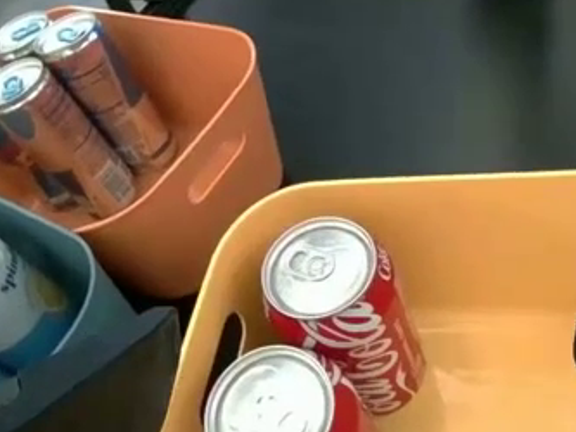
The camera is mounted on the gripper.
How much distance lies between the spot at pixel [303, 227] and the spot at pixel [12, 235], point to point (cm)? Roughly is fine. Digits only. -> 23
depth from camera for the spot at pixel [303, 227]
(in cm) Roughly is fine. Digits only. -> 27
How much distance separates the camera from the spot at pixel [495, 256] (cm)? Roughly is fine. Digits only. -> 29
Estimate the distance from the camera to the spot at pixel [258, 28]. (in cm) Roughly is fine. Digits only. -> 62
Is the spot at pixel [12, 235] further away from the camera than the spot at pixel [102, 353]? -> yes
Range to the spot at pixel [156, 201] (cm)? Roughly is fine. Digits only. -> 34
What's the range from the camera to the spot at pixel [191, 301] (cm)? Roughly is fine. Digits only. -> 42
